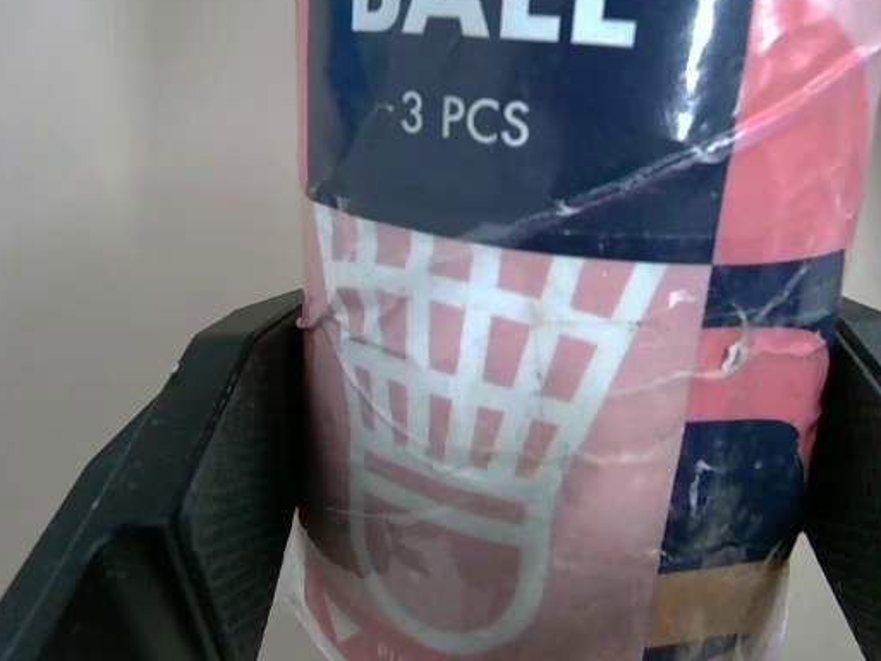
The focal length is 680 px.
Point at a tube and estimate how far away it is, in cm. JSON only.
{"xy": [540, 182], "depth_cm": 5.9}
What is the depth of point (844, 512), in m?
0.071
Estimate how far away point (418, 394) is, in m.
0.064
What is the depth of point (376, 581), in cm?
7.1
